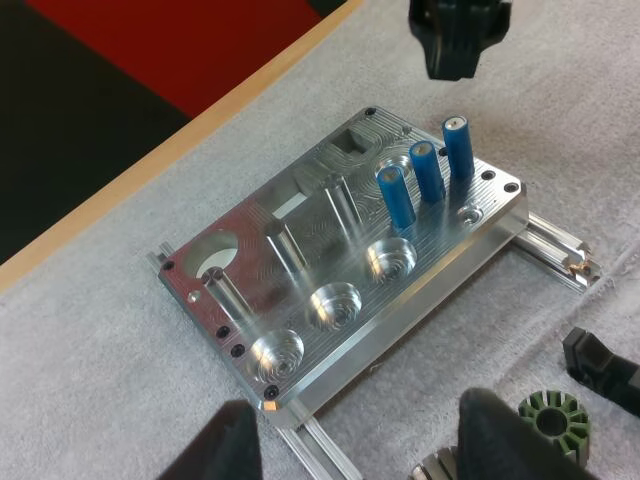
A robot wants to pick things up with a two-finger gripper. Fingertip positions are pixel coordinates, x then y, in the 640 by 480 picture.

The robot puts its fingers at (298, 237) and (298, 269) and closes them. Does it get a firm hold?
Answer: Yes

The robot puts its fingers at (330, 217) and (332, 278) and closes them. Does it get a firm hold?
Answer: No

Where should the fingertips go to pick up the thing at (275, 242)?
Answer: [[266, 268], [312, 242]]

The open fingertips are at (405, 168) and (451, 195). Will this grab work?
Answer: Yes

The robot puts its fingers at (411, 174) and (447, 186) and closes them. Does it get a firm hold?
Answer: Yes

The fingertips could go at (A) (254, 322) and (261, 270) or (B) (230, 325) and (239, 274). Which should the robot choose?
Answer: B

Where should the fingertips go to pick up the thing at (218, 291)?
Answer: [[207, 317], [252, 284]]

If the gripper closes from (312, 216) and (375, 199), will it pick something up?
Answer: Yes

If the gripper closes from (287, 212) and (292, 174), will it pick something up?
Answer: No

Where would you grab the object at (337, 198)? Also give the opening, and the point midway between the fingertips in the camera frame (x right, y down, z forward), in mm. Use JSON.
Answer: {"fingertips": [[319, 220], [368, 200]], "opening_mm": 38, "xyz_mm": [9, -30, 445]}

